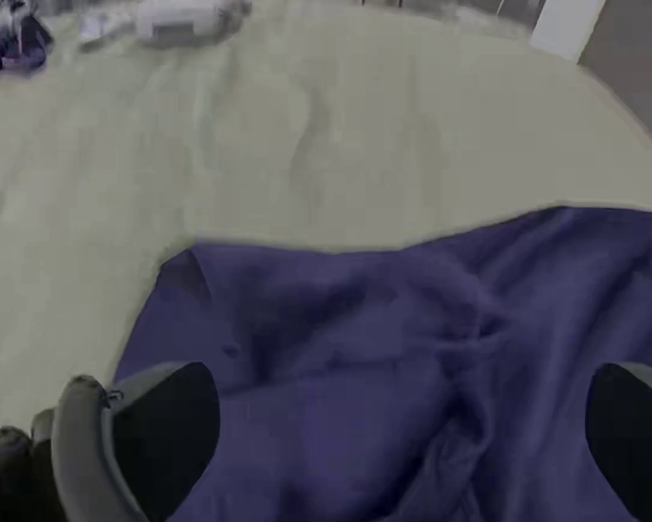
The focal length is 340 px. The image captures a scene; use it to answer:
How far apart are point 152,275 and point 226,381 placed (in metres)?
0.108

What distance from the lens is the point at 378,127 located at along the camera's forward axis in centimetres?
38.4

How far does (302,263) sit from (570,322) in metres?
0.221

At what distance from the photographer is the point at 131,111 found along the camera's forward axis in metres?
0.372

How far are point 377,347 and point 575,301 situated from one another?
0.176 m

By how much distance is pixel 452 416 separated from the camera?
20.3 centimetres

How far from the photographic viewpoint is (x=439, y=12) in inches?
96.75

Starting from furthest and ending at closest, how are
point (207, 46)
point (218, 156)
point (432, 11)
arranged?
point (432, 11), point (207, 46), point (218, 156)

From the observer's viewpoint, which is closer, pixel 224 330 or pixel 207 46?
pixel 224 330

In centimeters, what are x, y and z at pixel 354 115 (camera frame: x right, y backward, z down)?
(3.1, -39.4, -17.9)

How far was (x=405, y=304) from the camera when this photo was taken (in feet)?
0.801

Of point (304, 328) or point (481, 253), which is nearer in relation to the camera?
point (304, 328)

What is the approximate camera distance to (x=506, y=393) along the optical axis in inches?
8.16

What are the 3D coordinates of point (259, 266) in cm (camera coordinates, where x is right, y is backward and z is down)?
(-5.0, -25.3, 0.5)

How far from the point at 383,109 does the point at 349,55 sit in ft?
0.569

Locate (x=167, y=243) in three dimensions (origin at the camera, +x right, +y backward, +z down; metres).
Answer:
(-0.136, -0.276, -0.010)

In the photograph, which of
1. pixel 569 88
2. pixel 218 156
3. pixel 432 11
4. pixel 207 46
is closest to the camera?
pixel 218 156

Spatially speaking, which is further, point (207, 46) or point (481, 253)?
point (207, 46)

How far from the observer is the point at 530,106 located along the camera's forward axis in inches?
18.61

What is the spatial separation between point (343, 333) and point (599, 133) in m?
0.616

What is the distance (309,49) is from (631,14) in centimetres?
80.5

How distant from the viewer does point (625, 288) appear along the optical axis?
0.250 meters

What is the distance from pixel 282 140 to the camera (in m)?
0.356
